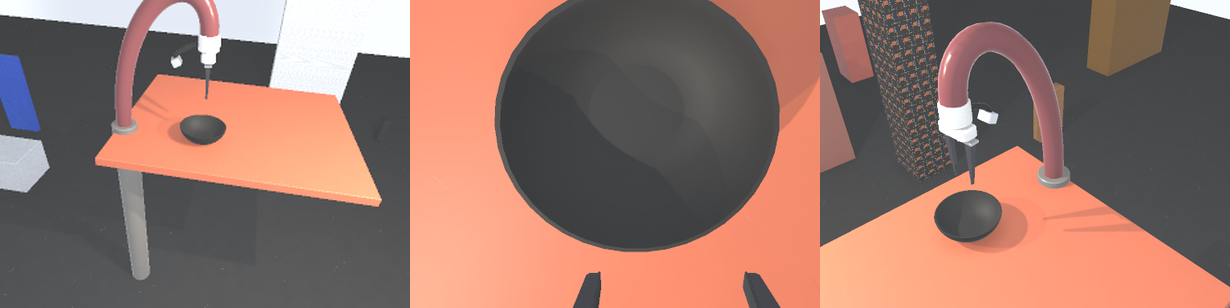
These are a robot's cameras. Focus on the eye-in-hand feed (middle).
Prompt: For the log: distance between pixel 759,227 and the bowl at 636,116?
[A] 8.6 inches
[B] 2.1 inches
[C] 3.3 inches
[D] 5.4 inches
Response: [D] 5.4 inches

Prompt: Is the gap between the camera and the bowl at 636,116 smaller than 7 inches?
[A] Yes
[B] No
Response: [B] No

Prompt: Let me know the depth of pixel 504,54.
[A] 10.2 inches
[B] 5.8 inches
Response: [A] 10.2 inches

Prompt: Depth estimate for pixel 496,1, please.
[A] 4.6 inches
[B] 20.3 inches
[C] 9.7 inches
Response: [C] 9.7 inches

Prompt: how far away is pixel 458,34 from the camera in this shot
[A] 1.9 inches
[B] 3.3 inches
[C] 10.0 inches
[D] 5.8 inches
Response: [C] 10.0 inches

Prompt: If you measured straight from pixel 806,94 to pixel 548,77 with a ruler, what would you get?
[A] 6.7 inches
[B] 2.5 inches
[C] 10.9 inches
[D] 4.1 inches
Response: [A] 6.7 inches

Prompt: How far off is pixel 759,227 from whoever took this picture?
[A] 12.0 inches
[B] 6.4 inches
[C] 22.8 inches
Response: [A] 12.0 inches

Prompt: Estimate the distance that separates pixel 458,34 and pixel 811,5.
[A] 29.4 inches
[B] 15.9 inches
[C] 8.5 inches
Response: [C] 8.5 inches

